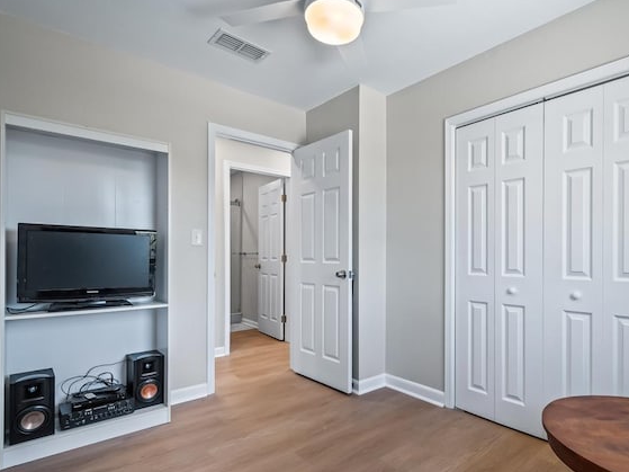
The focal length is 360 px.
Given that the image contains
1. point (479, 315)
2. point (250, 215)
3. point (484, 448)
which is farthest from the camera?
point (250, 215)

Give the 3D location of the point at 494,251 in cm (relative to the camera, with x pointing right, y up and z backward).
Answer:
(122, -11, -239)

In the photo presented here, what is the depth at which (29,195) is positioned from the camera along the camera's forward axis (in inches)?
91.1

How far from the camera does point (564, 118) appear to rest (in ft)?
6.79

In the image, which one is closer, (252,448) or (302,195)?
(252,448)

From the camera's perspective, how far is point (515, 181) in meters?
2.28

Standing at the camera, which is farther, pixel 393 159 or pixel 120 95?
pixel 393 159

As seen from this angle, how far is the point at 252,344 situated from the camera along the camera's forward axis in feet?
15.0

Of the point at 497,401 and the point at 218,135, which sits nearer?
the point at 497,401

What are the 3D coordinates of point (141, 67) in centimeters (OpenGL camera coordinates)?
(-124, 121, -271)

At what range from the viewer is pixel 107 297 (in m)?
2.32

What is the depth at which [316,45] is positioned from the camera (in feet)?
8.22

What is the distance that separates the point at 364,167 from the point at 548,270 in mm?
1575

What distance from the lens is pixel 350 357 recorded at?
2852 millimetres

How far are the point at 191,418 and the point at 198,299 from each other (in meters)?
0.86

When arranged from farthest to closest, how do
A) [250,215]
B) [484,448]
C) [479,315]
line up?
1. [250,215]
2. [479,315]
3. [484,448]

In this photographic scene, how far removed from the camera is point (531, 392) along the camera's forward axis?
7.04 feet

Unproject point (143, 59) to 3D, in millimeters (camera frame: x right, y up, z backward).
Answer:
(-1229, 1271, -2715)

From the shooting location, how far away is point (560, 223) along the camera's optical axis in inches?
81.2

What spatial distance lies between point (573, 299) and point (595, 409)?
0.82 m

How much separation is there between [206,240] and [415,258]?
170 cm

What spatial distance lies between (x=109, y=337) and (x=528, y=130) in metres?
3.10

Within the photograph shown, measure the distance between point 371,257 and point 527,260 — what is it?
3.95ft
